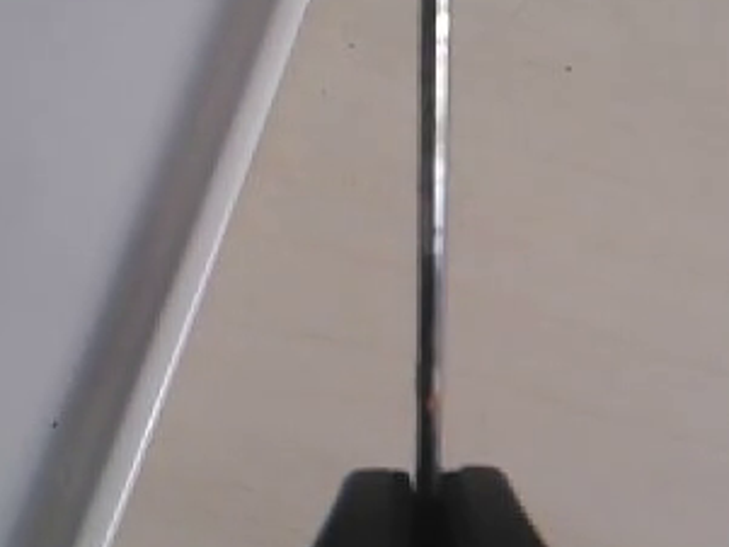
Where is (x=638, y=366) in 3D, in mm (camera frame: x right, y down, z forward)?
(61, 21, 263)

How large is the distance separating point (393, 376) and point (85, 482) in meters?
0.066

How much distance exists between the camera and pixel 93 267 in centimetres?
25.2

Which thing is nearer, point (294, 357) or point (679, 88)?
point (294, 357)

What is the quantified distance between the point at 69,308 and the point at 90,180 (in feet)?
0.091

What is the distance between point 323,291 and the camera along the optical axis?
25.8 cm

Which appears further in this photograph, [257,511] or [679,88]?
[679,88]

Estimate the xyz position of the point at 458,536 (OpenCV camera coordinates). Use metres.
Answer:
(0.008, 0.022, 0.101)

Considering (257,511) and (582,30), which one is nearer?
(257,511)

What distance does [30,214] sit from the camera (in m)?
0.252

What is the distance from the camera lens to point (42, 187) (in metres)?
0.253

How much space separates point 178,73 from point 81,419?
77mm

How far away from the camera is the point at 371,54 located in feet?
0.880

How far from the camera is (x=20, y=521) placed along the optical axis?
0.242m

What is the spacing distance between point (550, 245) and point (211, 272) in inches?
2.95

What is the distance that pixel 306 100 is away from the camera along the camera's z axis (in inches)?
10.42

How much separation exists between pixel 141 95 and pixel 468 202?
0.075 metres

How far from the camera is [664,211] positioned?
270 millimetres

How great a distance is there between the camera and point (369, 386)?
0.255m

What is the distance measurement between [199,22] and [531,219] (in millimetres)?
86

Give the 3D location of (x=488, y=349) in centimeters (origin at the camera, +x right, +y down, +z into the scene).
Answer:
(2.7, 1.7, 25.9)
